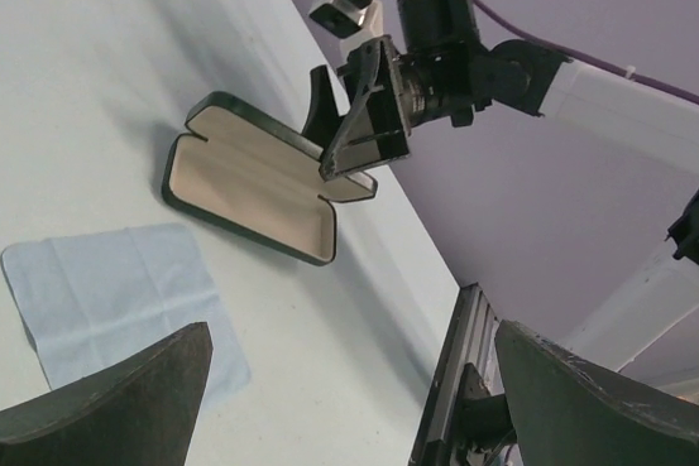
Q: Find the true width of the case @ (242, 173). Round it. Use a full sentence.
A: The real-world width of the case @ (242, 173) is close to 10cm.
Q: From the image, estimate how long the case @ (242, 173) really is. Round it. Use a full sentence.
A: The span of the case @ (242, 173) along its longest direction is 16cm.
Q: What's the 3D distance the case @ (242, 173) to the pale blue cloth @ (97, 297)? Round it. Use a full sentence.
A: In the real scene, the case @ (242, 173) and the pale blue cloth @ (97, 297) are separated by 18cm, point to point.
